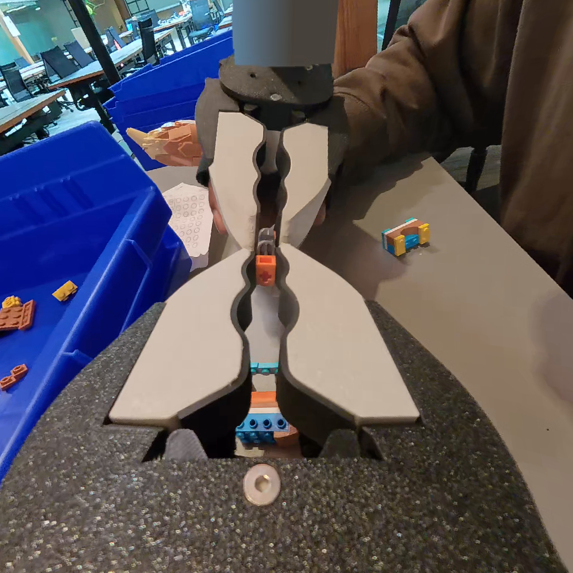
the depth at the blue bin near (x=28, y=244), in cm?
24.5 cm

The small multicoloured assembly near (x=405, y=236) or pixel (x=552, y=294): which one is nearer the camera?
pixel (x=552, y=294)

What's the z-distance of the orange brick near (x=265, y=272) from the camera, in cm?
12.7 cm

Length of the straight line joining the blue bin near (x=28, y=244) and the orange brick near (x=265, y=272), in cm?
24.2 cm

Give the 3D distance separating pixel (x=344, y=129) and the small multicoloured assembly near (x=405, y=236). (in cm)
11.8 cm

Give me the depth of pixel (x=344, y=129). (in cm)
18.5 cm

